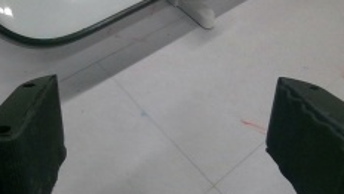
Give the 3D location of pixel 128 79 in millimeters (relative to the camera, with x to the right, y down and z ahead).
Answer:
(-24, -10, 177)

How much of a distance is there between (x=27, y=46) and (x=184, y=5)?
10.7 cm

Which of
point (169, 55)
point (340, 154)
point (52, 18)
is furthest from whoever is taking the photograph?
point (169, 55)

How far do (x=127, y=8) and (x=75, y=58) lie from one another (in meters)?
0.043

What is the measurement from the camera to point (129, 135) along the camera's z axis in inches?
6.16

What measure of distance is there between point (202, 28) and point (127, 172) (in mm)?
109

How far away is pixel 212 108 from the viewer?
0.174 m

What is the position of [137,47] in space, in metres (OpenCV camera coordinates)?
(-0.021, -0.028, 0.192)

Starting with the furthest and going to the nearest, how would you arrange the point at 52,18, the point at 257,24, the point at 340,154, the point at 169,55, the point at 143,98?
the point at 257,24 > the point at 169,55 > the point at 143,98 > the point at 52,18 > the point at 340,154

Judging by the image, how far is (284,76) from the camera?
196 mm

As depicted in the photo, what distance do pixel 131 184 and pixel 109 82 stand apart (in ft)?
0.195

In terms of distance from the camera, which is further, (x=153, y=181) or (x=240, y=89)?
(x=240, y=89)

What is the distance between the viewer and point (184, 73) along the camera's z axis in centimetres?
18.6

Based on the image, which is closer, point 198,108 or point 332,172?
point 332,172

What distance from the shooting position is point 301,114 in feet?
0.309

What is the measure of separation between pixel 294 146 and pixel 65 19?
109 mm

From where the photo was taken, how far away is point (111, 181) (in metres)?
0.141

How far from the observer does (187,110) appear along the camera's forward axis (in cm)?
17.1

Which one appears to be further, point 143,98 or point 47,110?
point 143,98

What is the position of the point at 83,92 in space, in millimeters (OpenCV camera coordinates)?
(-47, -2, 167)

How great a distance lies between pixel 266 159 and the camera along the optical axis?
0.161m

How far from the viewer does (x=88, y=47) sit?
0.611ft
